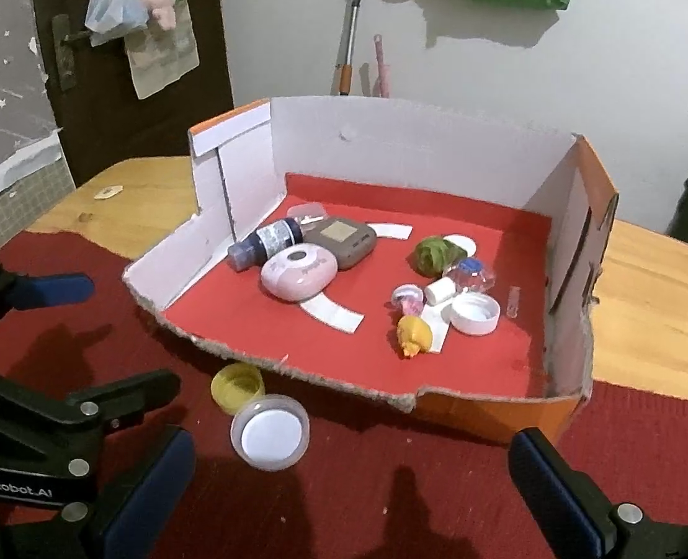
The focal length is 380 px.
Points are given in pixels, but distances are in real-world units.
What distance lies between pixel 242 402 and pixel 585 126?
126.7cm

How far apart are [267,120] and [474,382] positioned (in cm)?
29.2

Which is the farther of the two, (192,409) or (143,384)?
(192,409)

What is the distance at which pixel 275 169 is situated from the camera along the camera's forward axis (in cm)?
37.6

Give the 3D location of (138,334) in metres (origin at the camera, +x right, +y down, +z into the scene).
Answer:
(-0.153, 0.037, 0.254)

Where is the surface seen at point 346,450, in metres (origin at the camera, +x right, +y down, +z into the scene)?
(0.001, 0.086, 0.180)

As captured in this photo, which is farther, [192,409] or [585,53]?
[585,53]

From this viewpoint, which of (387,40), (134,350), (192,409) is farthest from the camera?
(387,40)

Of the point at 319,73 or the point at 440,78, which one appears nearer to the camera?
the point at 440,78

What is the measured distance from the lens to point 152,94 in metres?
1.152

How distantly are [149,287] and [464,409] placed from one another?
22.2 centimetres

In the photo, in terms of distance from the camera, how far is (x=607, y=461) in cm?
15.6

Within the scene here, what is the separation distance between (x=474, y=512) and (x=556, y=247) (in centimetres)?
22.3

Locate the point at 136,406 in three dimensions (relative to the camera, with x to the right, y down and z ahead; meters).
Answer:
(-0.080, 0.046, 0.125)

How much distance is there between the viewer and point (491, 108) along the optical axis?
110.7 cm

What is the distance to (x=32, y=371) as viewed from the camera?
229 millimetres

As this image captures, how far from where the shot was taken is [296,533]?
0.481 feet

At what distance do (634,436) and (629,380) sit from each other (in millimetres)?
47

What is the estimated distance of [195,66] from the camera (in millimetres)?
1283

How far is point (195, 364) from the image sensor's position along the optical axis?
9.04 inches

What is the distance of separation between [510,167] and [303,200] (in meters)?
0.201

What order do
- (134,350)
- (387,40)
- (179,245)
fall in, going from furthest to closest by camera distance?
(387,40) → (179,245) → (134,350)

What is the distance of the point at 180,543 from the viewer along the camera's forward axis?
5.53 inches
